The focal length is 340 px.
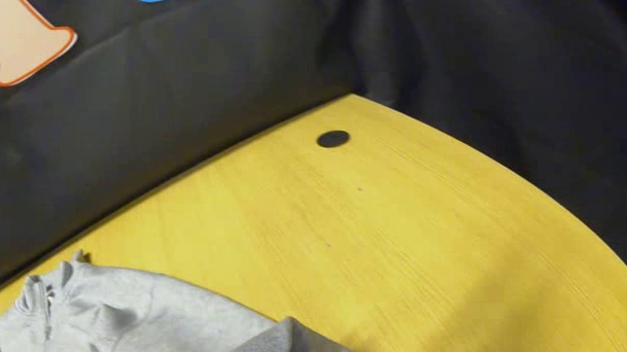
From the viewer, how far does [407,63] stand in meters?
0.723

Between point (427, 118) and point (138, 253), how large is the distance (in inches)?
29.54

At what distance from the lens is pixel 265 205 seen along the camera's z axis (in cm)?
47.1

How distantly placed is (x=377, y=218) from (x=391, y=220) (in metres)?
0.019

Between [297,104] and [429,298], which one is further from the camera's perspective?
[297,104]

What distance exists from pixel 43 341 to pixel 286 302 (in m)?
0.382

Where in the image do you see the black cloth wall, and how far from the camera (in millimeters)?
[204, 70], 538 millimeters

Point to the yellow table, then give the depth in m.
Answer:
(441, 266), 0.314 m

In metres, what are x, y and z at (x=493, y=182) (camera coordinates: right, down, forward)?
(0.246, -0.006, 0.404)

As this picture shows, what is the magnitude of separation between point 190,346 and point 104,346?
119 mm

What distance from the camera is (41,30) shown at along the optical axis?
0.363 m

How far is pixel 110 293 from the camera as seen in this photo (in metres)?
0.351

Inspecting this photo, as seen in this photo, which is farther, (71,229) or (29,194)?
(71,229)

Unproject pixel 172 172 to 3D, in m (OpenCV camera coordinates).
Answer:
(-0.270, -0.016, 0.602)

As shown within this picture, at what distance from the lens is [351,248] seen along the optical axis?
36.3 cm

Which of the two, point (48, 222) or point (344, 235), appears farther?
point (48, 222)

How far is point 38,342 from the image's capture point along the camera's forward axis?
30.2cm

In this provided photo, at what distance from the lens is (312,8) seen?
1.898ft

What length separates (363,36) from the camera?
66.0cm
